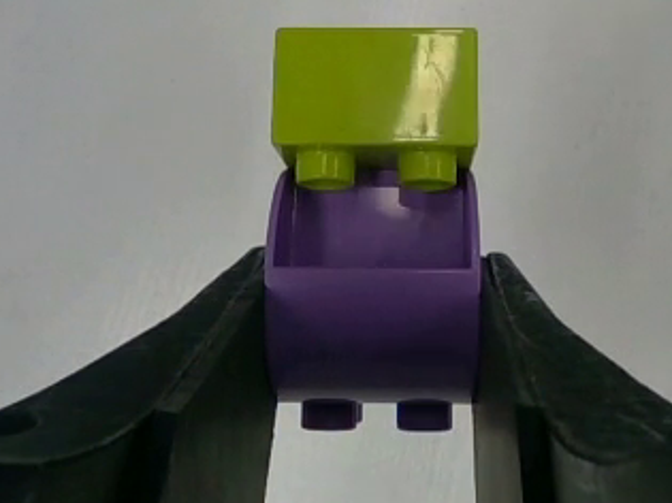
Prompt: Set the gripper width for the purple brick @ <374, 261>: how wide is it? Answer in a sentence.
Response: I'd say 1.2 inches.

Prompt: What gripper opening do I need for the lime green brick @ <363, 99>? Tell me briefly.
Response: Something like 0.8 inches.

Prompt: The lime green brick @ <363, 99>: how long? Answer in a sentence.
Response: It comes to about 1.2 inches.

